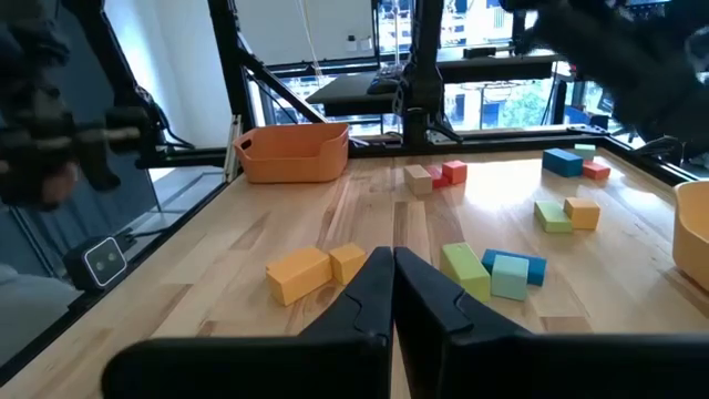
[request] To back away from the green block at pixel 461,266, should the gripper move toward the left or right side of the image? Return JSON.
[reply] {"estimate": "left"}
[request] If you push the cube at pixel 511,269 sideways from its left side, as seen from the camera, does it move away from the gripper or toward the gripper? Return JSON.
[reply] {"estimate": "away from the gripper"}
